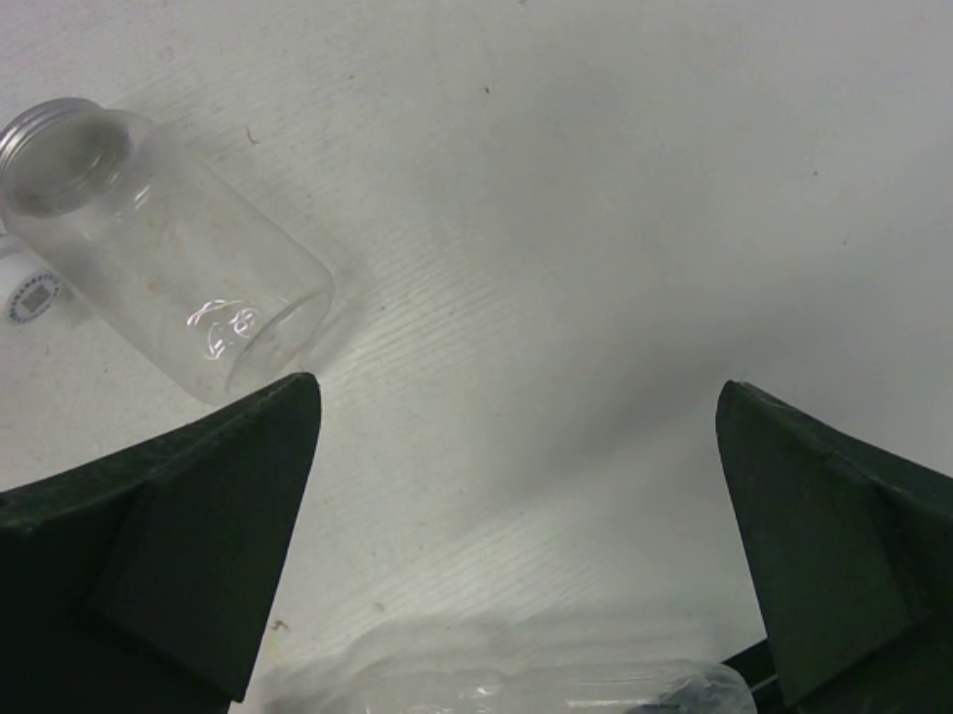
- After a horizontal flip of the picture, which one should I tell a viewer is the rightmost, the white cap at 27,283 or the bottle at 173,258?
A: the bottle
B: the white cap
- B
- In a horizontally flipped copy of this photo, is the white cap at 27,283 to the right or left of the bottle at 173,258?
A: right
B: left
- A
